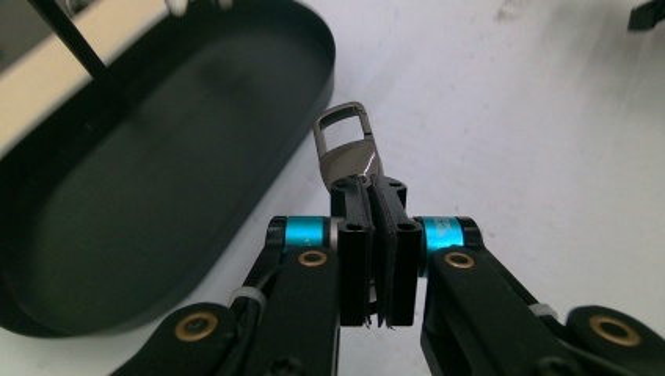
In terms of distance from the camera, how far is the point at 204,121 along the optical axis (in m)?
0.27

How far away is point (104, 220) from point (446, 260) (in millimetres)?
244

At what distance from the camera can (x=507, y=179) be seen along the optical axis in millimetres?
256

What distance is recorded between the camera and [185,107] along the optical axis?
27.4cm

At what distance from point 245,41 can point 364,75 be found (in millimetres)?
112

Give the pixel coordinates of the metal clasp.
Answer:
(347,144)

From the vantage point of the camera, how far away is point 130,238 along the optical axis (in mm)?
229

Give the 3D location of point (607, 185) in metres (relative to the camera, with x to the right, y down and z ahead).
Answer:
(0.208, -0.002, 0.256)

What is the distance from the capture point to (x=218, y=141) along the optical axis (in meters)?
0.26

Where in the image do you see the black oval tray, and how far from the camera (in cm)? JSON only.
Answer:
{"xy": [157, 180], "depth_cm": 24.7}

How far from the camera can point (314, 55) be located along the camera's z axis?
0.977ft

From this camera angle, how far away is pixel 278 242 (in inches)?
3.25

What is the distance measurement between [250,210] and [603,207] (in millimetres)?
256

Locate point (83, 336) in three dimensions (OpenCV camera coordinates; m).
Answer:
(-0.141, 0.084, 0.191)

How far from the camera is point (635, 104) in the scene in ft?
0.94

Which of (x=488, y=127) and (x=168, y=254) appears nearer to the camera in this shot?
(x=168, y=254)

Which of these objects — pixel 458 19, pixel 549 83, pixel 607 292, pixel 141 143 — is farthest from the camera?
pixel 458 19

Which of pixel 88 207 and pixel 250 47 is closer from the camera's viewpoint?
pixel 88 207

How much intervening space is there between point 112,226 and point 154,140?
2.78 inches
